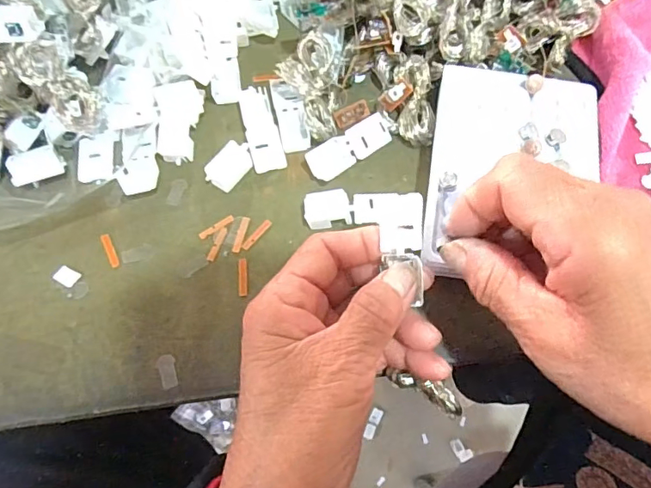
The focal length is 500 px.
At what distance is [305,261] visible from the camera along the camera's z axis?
0.23 metres

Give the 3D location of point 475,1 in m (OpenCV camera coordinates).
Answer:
(0.099, -0.160, 0.321)

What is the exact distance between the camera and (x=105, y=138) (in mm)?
313

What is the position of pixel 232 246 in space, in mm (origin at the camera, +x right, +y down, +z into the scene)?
(-53, 1, 292)

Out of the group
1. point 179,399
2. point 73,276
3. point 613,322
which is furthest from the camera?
point 73,276

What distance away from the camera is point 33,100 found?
308mm

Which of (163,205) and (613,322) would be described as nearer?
(613,322)

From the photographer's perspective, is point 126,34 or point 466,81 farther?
point 126,34

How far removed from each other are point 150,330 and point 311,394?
12.2cm

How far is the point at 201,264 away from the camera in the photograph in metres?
0.29

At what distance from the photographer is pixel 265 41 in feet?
1.15

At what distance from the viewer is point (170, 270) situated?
0.29 meters

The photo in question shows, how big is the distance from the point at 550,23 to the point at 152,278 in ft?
0.96

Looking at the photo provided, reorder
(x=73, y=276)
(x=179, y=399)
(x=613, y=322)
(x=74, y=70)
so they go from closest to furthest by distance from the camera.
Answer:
(x=613, y=322) → (x=179, y=399) → (x=73, y=276) → (x=74, y=70)

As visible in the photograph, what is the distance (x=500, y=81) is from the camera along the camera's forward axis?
0.30 metres

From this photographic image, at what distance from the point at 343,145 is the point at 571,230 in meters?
0.17

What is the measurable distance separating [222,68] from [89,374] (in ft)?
0.65

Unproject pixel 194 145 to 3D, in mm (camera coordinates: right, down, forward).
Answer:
(-81, -61, 316)

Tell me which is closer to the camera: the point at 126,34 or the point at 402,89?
the point at 402,89

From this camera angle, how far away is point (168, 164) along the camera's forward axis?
313 mm

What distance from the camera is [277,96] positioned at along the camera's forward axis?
325 mm

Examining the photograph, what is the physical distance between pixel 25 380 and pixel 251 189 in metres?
0.15

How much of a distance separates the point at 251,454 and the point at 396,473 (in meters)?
0.79
